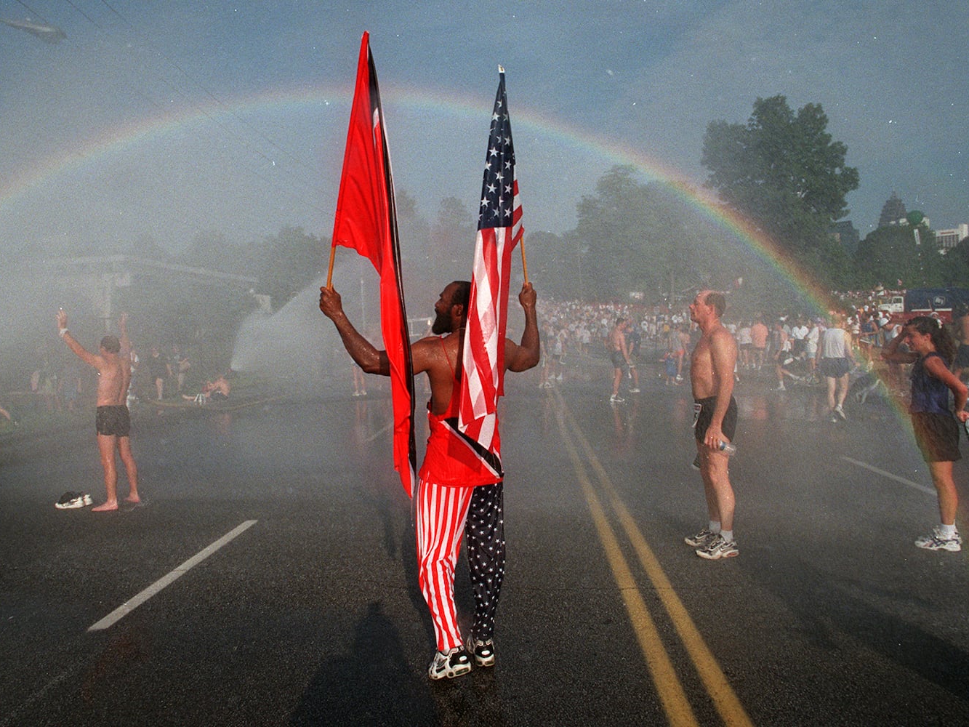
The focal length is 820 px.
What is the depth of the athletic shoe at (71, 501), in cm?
798.0
